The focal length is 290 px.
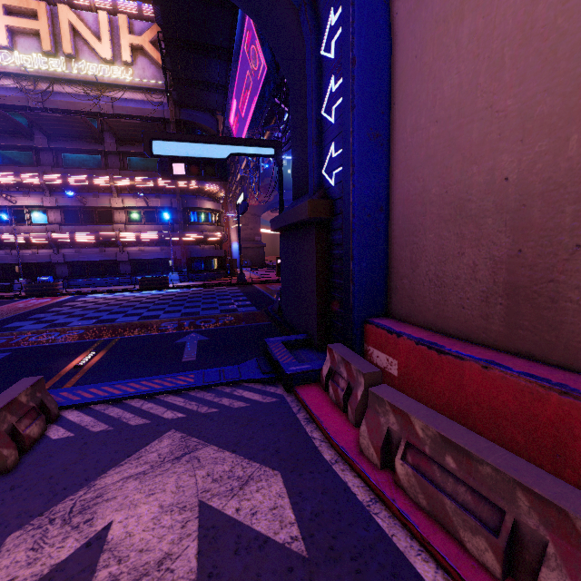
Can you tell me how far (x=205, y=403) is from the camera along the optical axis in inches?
225

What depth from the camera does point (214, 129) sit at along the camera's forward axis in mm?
29062

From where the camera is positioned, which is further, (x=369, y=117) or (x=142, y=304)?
(x=142, y=304)

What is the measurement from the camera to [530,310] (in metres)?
3.78

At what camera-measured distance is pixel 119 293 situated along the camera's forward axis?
22312mm

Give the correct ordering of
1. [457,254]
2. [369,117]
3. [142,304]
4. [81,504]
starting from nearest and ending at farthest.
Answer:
1. [81,504]
2. [457,254]
3. [369,117]
4. [142,304]

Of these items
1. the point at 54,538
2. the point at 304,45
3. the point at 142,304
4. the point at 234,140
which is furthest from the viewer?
the point at 142,304

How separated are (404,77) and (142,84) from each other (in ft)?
89.2

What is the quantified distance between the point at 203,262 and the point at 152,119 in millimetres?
13434

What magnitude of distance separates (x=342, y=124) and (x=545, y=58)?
129 inches

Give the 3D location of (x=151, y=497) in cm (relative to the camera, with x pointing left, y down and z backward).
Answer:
(169, 252, -353)

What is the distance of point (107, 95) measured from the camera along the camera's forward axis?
24.2 m

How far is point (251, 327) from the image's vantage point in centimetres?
1130

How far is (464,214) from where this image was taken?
176 inches

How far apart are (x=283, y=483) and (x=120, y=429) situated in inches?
121

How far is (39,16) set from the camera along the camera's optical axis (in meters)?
21.4

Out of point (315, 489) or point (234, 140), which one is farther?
point (234, 140)

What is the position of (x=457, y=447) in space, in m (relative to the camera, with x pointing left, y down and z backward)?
(-1.63, 1.53, -2.83)

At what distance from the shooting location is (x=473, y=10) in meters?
4.11

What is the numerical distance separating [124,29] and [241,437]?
31777mm

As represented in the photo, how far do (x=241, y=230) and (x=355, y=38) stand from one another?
46056 mm

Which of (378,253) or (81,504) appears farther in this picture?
(378,253)

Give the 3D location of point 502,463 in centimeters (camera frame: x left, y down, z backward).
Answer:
(-186, 152, -255)
